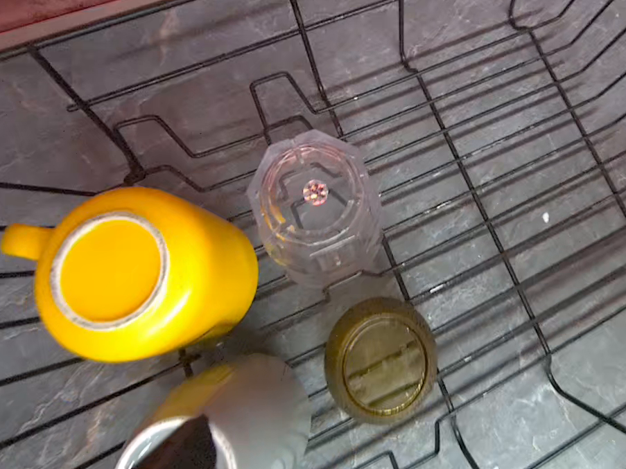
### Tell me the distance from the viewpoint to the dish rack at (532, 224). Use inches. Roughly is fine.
14

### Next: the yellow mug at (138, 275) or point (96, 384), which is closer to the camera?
yellow mug at (138, 275)

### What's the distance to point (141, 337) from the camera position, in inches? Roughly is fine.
10

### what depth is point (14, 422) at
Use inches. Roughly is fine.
15

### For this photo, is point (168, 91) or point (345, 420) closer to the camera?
point (345, 420)

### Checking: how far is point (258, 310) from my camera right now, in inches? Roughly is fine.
15

